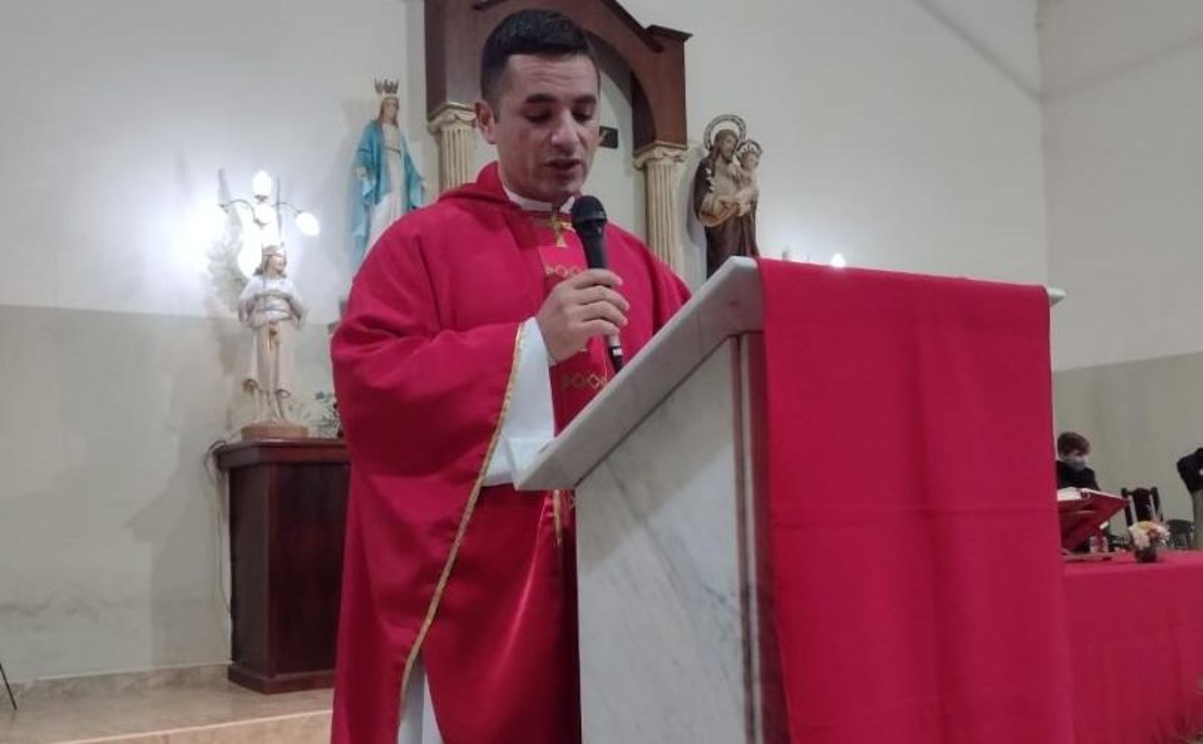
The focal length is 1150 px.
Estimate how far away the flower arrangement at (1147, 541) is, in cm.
266.2
